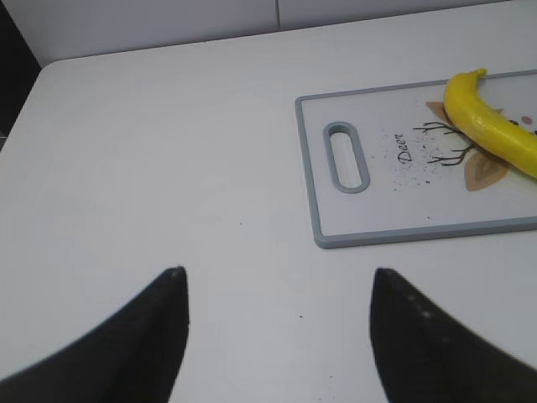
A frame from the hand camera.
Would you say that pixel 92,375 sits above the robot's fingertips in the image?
no

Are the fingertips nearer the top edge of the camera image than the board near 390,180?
no

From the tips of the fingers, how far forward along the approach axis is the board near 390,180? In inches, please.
12

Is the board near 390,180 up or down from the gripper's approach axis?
down

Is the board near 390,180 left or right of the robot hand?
right

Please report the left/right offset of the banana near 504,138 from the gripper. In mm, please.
right by 230

